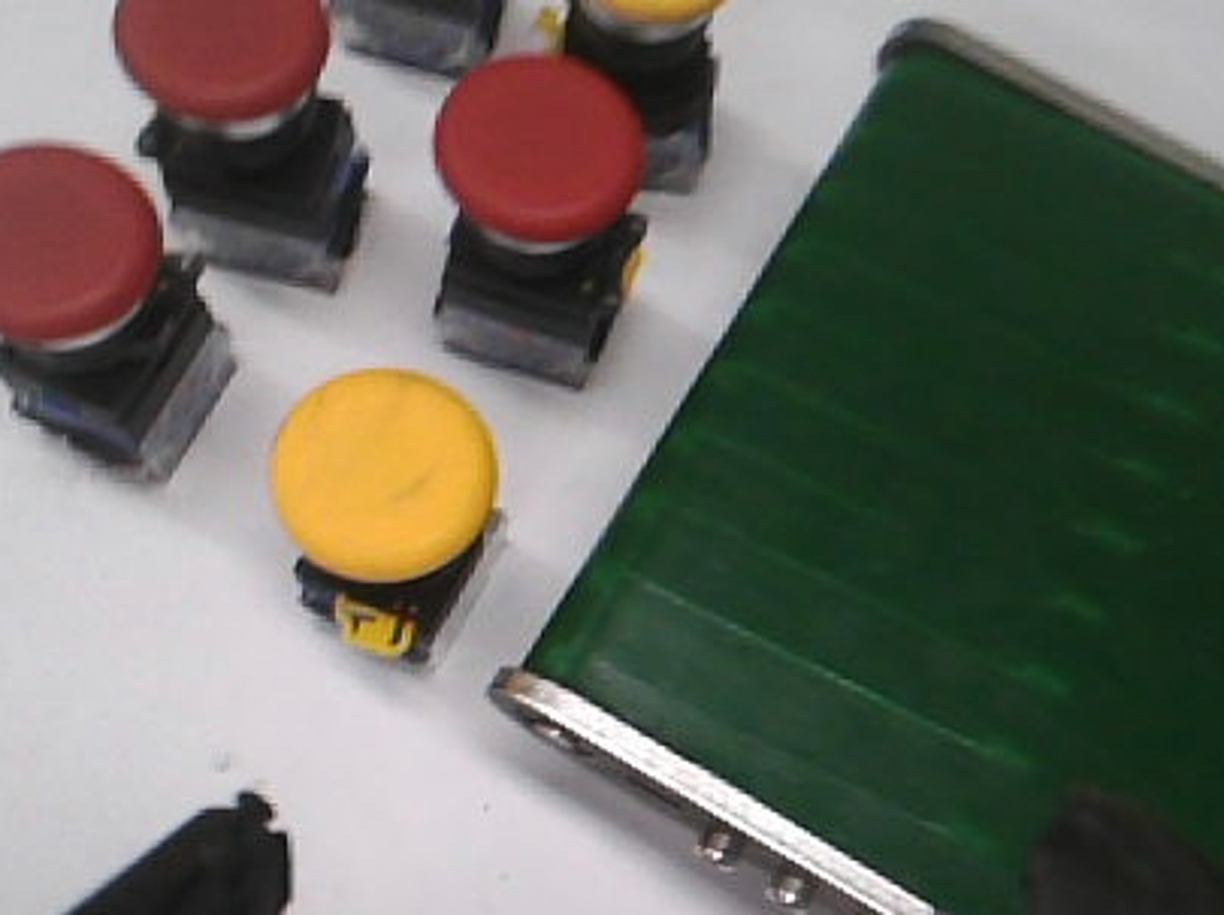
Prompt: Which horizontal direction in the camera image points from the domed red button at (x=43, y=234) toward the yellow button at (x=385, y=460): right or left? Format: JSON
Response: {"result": "right"}

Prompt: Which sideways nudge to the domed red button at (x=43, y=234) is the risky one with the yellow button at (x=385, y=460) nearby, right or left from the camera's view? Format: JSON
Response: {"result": "right"}

